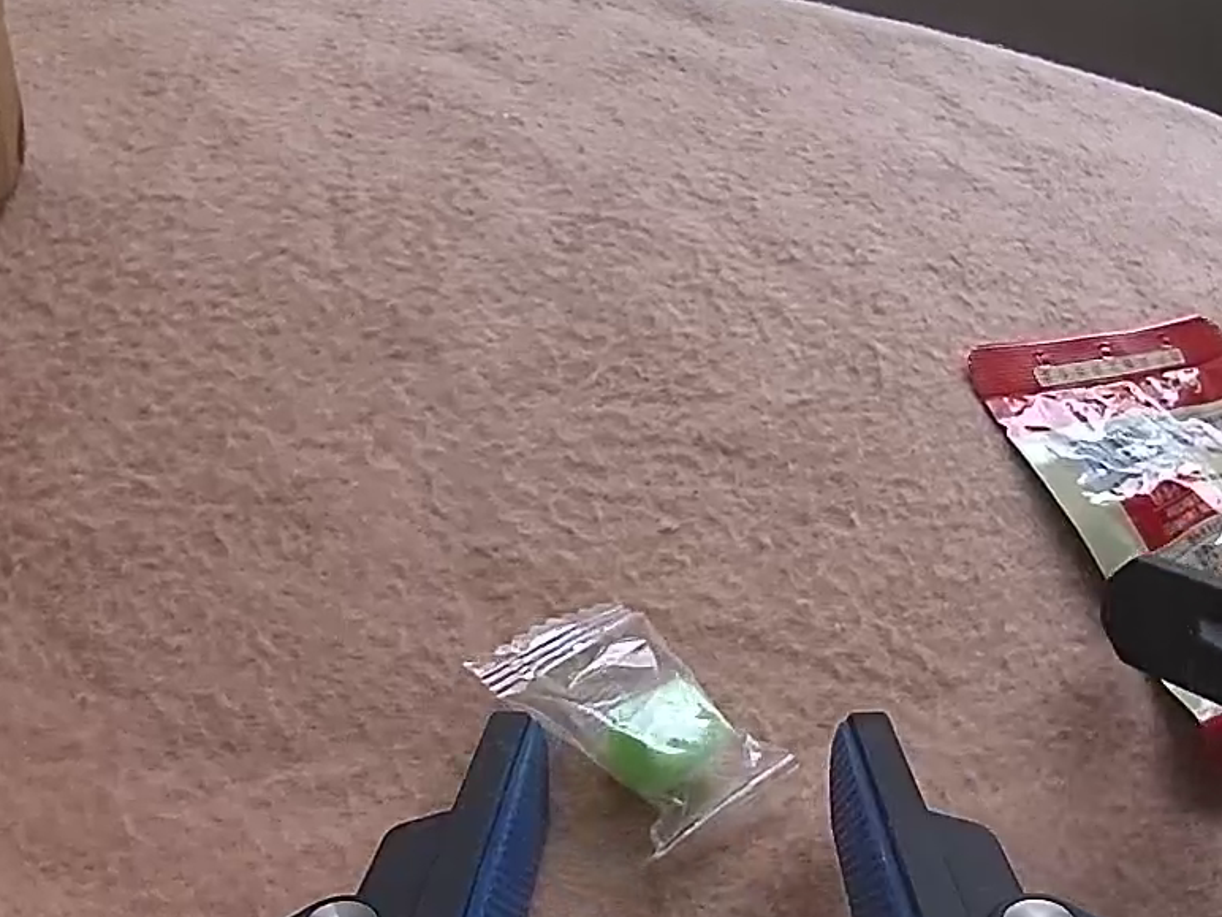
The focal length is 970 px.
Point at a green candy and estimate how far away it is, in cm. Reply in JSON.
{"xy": [654, 737], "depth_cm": 12.2}
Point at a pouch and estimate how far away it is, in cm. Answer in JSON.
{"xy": [1168, 475], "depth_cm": 17.3}
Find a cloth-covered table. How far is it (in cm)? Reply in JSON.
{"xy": [472, 230], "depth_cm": 17.7}
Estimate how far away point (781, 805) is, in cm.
12.8
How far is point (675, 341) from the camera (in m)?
0.173
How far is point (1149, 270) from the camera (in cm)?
22.9
